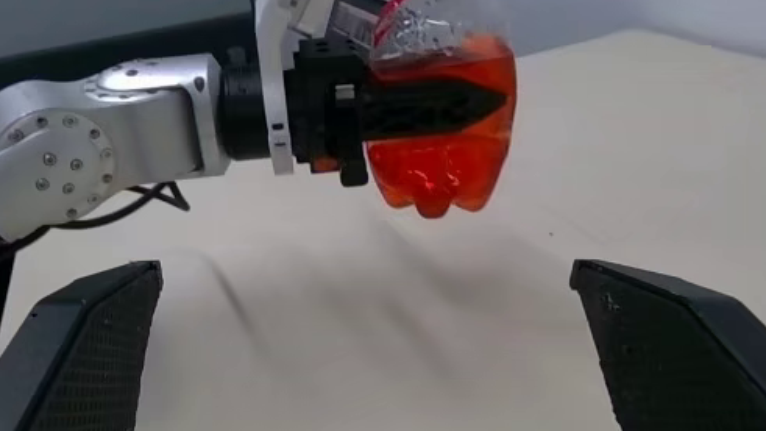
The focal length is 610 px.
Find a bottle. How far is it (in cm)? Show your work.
Position in the image: (442, 28)
Edges: (371, 59), (513, 63)
Size in pixels = sqrt((513 - 371)^2 + (63 - 59)^2) = 142 px
Actual size: about 6.2 cm
Depth = focal length * actual size / size in pixels = 610 * 6.2 / 142 = 26.6 cm
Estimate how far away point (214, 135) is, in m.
0.271
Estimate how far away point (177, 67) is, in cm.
26.9
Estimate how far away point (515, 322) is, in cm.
32.4
